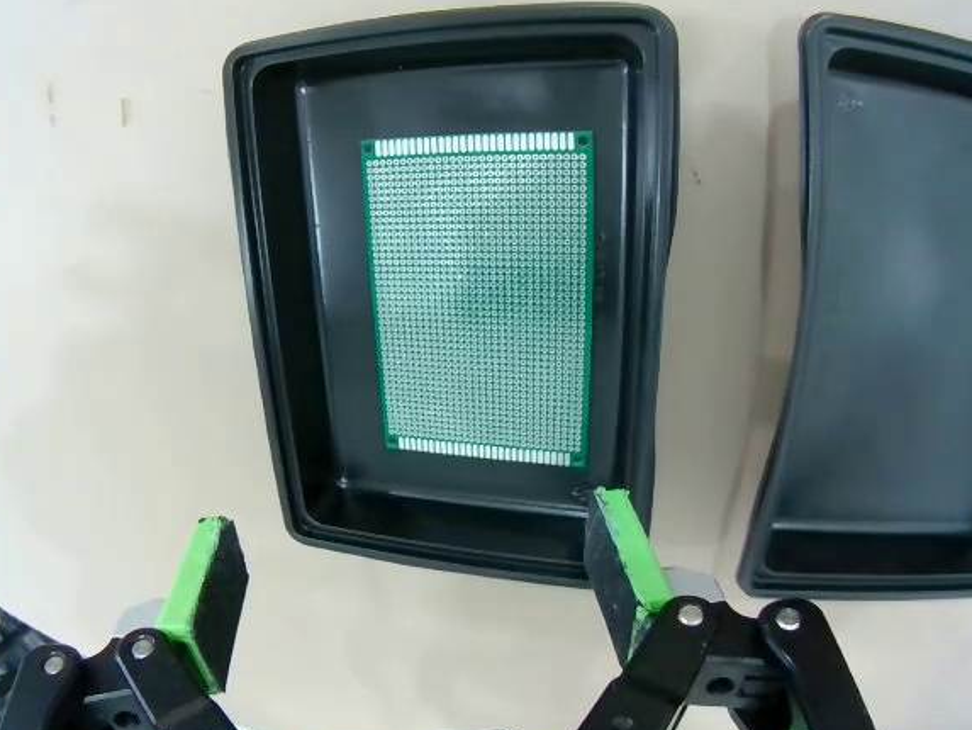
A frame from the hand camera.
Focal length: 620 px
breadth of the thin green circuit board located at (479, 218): 7.8 cm
